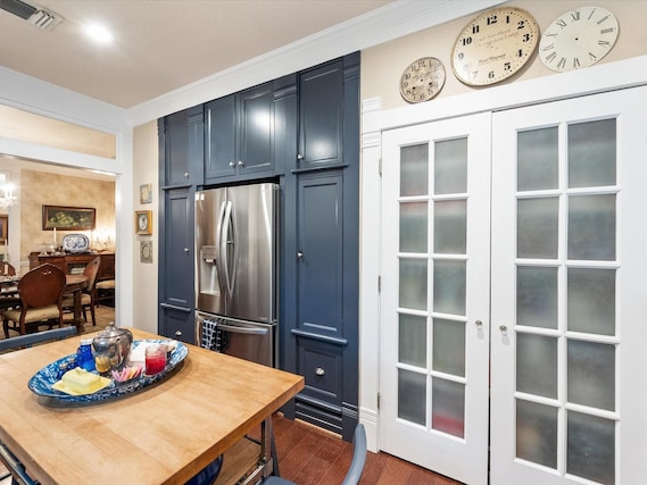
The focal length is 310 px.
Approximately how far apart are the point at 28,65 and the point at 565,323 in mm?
4257

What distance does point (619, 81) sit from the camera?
4.45 ft

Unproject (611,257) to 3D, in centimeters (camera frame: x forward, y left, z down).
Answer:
(141, -132, 7)

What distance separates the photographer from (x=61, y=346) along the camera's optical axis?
160cm

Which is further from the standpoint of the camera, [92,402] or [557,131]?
[557,131]

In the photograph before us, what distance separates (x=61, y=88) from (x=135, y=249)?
1688 millimetres

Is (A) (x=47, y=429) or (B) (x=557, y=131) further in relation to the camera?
(B) (x=557, y=131)

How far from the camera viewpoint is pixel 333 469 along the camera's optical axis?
1839mm

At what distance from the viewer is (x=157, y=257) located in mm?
3302

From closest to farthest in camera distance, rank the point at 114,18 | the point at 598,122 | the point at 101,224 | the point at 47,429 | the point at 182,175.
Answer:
the point at 47,429
the point at 598,122
the point at 114,18
the point at 182,175
the point at 101,224

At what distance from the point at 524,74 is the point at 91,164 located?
3.83 metres

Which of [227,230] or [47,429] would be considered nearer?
[47,429]

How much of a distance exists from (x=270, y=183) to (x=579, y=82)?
1.92 meters

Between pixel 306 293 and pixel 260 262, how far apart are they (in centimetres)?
43

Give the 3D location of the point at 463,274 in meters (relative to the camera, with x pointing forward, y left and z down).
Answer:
(1.75, -0.79, 0.18)

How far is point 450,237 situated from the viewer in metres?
1.78

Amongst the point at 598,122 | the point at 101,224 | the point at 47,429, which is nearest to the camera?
the point at 47,429

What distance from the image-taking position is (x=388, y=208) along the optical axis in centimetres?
196

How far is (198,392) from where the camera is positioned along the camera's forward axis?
3.77 ft

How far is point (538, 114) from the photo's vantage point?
1.53m

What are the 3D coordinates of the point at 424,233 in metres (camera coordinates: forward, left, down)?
(1.87, -0.61, -0.05)

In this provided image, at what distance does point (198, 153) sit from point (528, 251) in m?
2.71

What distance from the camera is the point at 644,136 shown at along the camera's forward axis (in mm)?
1342
